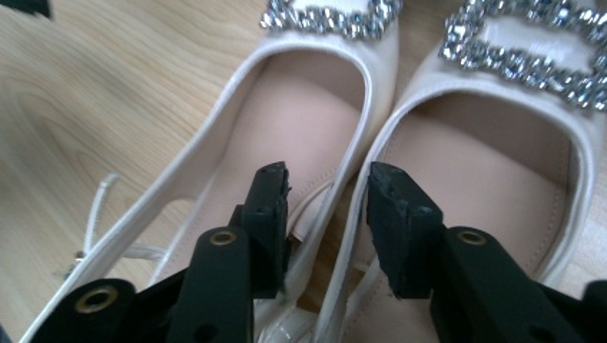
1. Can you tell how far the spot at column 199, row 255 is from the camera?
The depth is 6.4 cm.
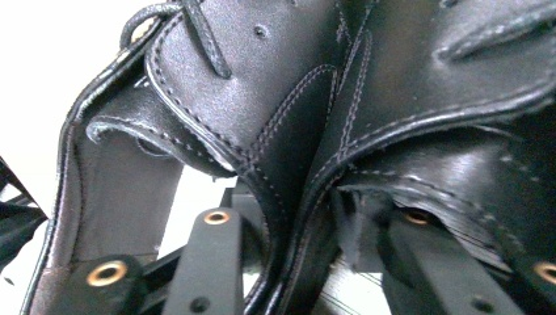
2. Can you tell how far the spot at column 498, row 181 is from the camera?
The depth is 6.9 cm.
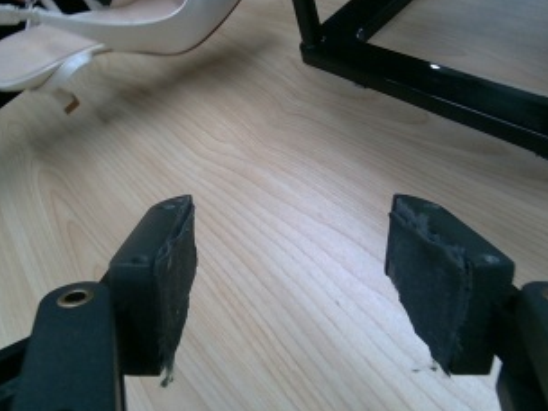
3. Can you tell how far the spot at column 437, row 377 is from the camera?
The depth is 17.2 cm.
